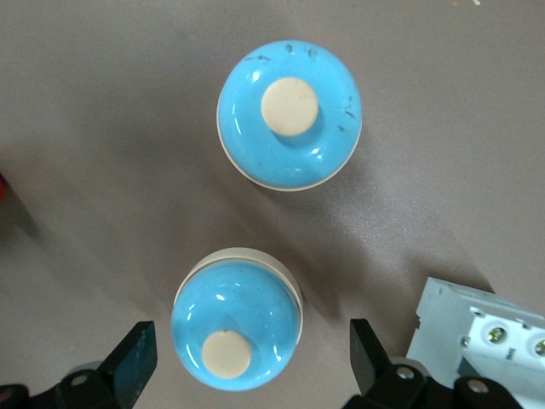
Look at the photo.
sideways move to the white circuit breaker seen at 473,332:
right: 8cm
